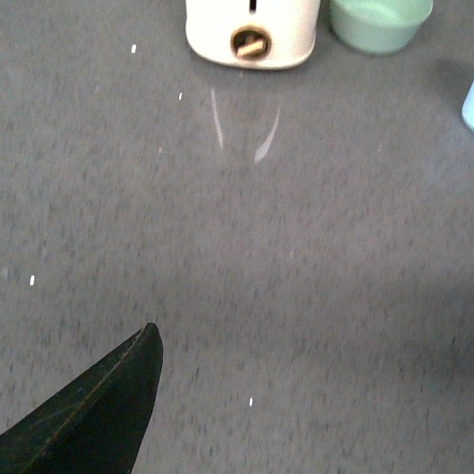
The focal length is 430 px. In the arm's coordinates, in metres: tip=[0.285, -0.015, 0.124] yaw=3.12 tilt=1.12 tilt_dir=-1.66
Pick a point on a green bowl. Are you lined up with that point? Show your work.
Green bowl: pixel (384, 25)
Going straight down, the gripper lands at: (251, 462)
Gap right in the picture ~ 0.109 m
Gap up in the picture ~ 0.407 m
Picture right, in the arm's axes = (cos(yaw), sin(yaw)) = (cos(3.12), sin(3.12)) = (-1.000, 0.022)
Picture up, in the arm's axes = (-sin(yaw), cos(yaw)) = (-0.022, -1.000)
Move = gap right * picture right + gap up * picture up = 0.109 * (-1.000, 0.022) + 0.407 * (-0.022, -1.000) = (-0.118, -0.405) m
New position = tip + move = (0.285, -0.015) + (-0.118, -0.405) = (0.167, -0.420) m
Distance to move = sqrt((-0.118)**2 + (-0.405)**2) = 0.422 m
Lined up (within 0.02 m)? 0.422 >= 0.02, so no
